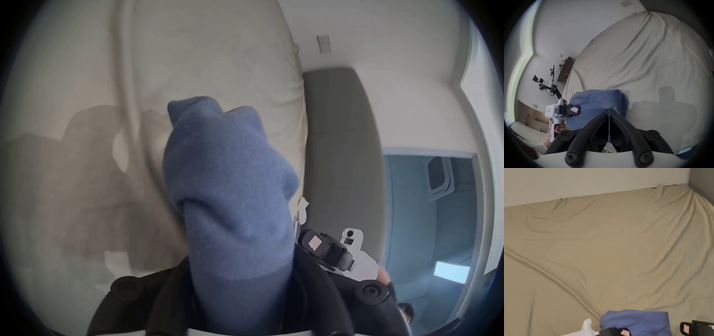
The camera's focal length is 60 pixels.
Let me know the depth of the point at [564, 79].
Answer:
Approximately 167.6 centimetres.
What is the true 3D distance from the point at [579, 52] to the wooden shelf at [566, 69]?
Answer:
Approximately 62.2 centimetres.
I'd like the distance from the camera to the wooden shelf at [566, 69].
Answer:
Approximately 148.6 centimetres.
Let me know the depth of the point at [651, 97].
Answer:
Approximately 15.3 centimetres.
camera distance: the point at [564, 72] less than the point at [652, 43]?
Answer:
No.
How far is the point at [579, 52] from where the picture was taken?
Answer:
Approximately 149.2 centimetres.
